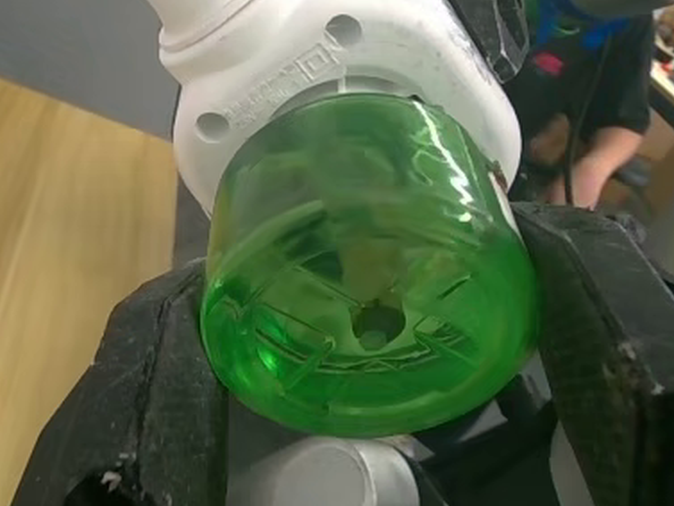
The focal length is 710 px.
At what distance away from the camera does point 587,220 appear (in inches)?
3.60

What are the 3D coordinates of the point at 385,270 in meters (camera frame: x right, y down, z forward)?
(0.006, 0.002, 0.086)

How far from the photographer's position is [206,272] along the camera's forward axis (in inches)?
3.46

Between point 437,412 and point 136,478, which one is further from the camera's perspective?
point 437,412

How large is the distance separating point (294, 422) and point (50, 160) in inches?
17.08

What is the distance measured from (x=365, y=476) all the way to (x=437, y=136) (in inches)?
11.64

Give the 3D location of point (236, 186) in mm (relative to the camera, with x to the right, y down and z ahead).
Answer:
(-14, -9, 96)

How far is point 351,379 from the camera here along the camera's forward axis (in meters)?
0.09

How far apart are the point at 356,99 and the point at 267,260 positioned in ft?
0.10

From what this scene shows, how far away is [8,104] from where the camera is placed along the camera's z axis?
488mm

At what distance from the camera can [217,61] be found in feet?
0.34

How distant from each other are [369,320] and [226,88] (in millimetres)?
43

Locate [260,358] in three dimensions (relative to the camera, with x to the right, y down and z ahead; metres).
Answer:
(-0.010, 0.013, 0.090)

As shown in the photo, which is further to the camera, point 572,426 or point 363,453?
point 363,453

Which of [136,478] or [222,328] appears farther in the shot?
[222,328]

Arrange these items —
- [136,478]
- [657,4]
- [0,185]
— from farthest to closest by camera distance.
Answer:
1. [0,185]
2. [657,4]
3. [136,478]

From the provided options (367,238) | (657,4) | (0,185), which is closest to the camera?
(367,238)

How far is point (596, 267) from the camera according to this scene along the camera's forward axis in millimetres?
79

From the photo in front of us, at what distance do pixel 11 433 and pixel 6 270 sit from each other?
0.10 meters

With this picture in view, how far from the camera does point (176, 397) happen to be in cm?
7.6

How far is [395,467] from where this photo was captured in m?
0.37

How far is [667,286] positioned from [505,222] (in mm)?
21

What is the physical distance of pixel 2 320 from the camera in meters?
0.37
